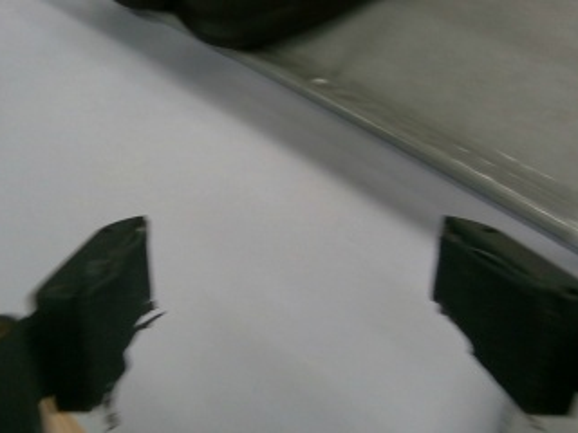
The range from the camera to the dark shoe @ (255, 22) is 282 mm.
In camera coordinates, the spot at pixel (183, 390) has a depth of 193 mm.
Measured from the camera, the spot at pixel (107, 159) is 260 mm away.
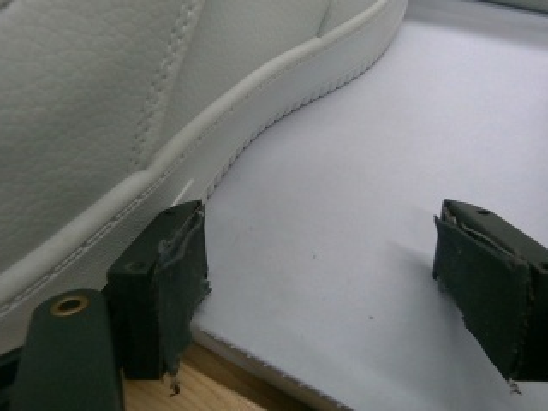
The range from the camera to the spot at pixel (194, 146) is 98 mm.
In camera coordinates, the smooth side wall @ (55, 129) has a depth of 62 mm.
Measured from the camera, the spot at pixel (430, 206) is 121 mm away.
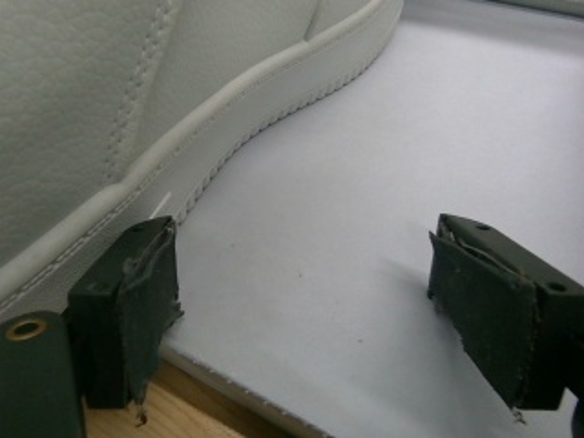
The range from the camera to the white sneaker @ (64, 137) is 65 mm.
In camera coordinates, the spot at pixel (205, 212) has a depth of 124 mm.
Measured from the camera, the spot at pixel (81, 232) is 75 mm away.
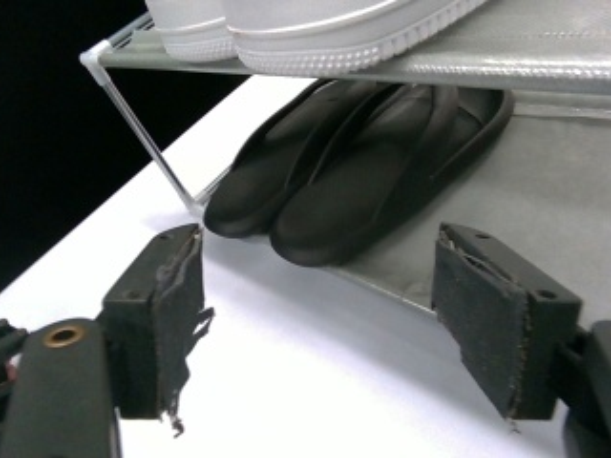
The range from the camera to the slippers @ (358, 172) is 362 mm.
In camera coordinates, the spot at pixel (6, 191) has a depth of 1047 mm.
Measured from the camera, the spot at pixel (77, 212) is 1181 mm away.
